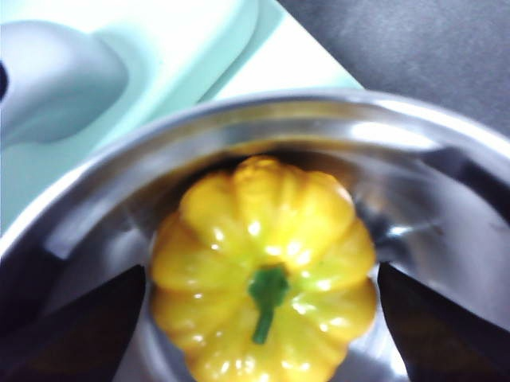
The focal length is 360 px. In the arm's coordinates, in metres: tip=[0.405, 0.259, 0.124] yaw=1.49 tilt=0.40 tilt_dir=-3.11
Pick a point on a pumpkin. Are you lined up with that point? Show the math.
Pumpkin: at (267, 311)
Going straight down, the gripper lands at: (264, 276)
Offset right in the picture ≈ 0.001 m
Offset up in the picture ≈ -0.005 m
Picture right, in the arm's axes = (cos(yaw), sin(yaw)) = (cos(1.49), sin(1.49)) = (0.081, 0.997)
Picture up, in the arm's axes = (-sin(yaw), cos(yaw)) = (-0.997, 0.081)
Move = offset right × picture right + offset up × picture up = 0.001 × (0.081, 0.997) + (-0.005) × (-0.997, 0.081) = (0.005, 0.001) m
Goal = tip + move = (0.405, 0.259) + (0.005, 0.001) = (0.410, 0.260) m
Distance to move = √(0.005² + 0.001²) = 0.005 m
Lined up (within 0.02 m)? 0.005 < 0.02, so yes
